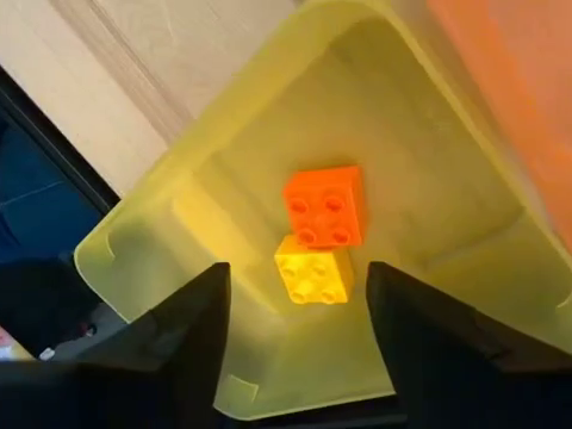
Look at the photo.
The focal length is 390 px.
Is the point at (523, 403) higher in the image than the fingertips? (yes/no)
No.

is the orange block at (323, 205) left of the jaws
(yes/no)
No.

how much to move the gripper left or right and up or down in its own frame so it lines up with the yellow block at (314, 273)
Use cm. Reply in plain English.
Aligning the claw with the yellow block at (314, 273) in the gripper's frame takes 1.1 centimeters right and 3.8 centimeters down.

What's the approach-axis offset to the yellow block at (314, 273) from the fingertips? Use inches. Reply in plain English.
Ignoring sideways offset, the yellow block at (314, 273) is ahead of the fingertips along the tool axis by 2.9 inches.

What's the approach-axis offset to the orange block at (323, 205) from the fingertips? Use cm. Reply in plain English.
Looking down the gripper's axis, the fingertips are behind the orange block at (323, 205) by 6.3 centimeters.

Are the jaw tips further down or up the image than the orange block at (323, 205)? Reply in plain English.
In the image, the jaw tips appear further down.

